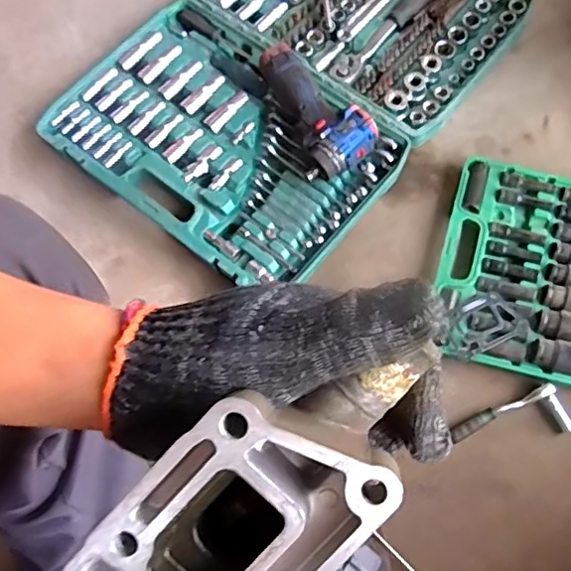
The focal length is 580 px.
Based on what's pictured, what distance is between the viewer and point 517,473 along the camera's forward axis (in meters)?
0.658

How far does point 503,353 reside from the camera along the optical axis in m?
0.700

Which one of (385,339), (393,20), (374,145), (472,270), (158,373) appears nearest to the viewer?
(385,339)

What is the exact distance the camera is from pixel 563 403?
2.227 ft

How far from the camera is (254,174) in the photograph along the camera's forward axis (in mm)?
847

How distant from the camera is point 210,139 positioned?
88.1cm

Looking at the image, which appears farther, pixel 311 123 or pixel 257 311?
pixel 311 123

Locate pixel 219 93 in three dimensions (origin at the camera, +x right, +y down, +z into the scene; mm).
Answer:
(-90, -277, 906)

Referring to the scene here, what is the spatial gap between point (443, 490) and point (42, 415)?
547 millimetres

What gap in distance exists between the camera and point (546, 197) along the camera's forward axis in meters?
0.787

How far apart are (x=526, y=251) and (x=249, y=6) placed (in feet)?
1.892

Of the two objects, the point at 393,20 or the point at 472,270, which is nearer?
the point at 472,270

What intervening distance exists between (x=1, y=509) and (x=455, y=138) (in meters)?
0.750

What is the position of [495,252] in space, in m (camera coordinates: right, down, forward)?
(0.286, -0.044, 0.761)

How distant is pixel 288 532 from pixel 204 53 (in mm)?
876

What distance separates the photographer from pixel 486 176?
31.78 inches

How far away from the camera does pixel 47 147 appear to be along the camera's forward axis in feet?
3.031

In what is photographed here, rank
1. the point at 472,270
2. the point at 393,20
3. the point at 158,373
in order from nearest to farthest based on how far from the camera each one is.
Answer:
1. the point at 158,373
2. the point at 472,270
3. the point at 393,20

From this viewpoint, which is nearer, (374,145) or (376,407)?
(376,407)

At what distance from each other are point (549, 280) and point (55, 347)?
665 millimetres

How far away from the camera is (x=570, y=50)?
914mm

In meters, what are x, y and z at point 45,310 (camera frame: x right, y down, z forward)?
(-0.094, 0.011, 0.246)

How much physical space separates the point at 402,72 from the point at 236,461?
81.5cm
